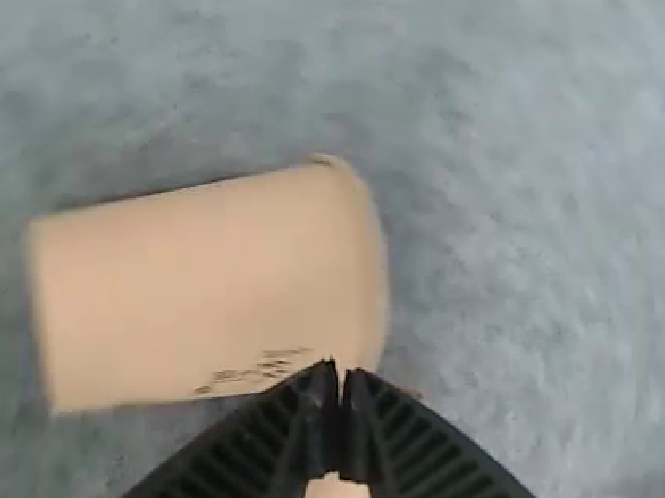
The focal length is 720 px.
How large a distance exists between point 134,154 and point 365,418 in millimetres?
151

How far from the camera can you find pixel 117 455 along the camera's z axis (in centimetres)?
24.8

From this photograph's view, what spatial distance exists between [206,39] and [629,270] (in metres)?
0.258

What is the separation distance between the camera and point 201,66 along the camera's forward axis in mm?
246

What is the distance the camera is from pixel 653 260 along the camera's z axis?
394 mm

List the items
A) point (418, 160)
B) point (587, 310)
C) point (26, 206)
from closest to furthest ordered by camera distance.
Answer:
point (26, 206) < point (418, 160) < point (587, 310)

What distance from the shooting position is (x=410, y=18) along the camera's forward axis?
0.944 feet

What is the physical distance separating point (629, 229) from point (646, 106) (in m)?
0.064

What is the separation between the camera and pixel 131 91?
23.5 centimetres

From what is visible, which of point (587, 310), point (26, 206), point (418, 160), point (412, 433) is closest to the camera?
point (412, 433)

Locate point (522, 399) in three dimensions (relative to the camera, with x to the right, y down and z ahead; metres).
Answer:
(0.094, 0.075, 0.354)

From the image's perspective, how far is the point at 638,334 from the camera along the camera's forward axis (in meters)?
0.398

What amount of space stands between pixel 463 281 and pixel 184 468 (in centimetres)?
23.6

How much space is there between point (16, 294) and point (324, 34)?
0.138m

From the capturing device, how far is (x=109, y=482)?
9.77 inches

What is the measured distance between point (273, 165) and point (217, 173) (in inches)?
0.86

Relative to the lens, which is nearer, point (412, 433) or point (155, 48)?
point (412, 433)

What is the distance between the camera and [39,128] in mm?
222

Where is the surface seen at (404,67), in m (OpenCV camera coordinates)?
(0.029, -0.072, 0.290)

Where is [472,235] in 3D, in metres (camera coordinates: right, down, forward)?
(0.063, -0.006, 0.322)

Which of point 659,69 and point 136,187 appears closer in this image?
point 136,187

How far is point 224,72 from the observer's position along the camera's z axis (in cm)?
25.0

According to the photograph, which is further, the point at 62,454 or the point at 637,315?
the point at 637,315
